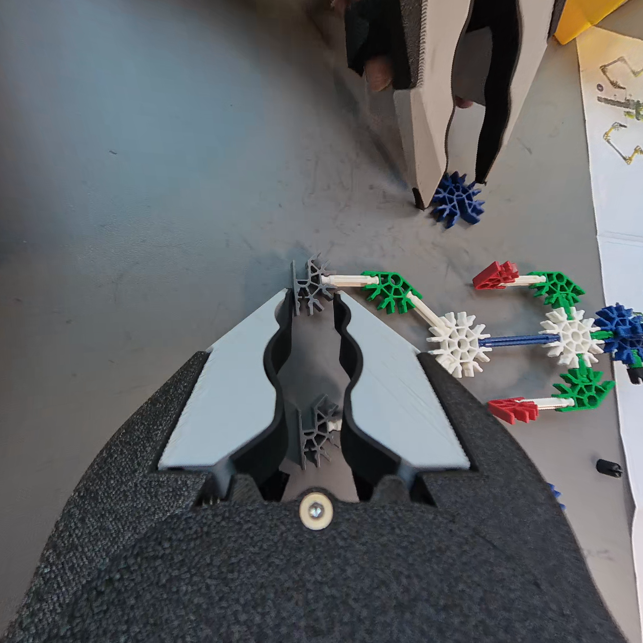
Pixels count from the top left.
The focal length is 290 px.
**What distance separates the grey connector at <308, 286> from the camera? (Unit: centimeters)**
15.5 centimeters

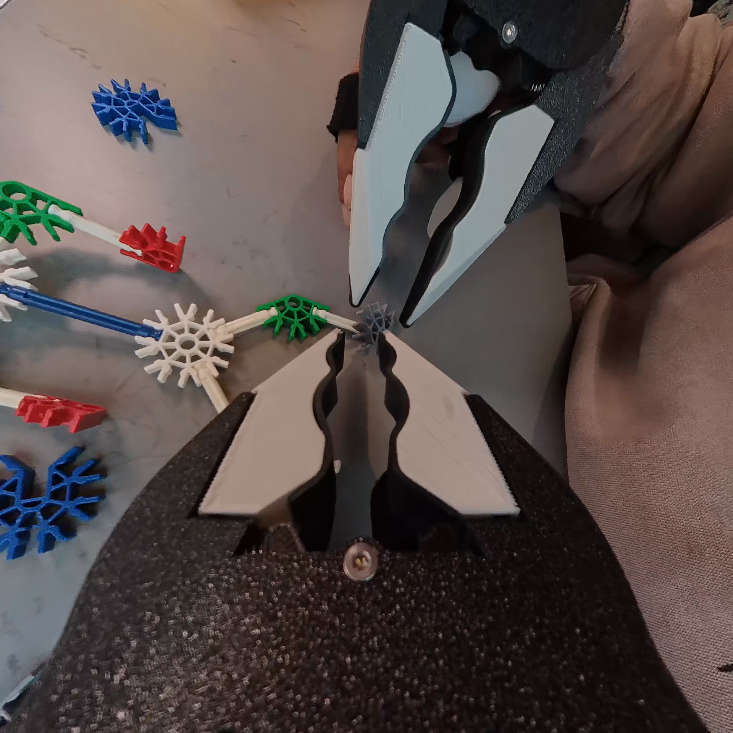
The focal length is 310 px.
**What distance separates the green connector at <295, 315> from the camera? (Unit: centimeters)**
16.0 centimeters

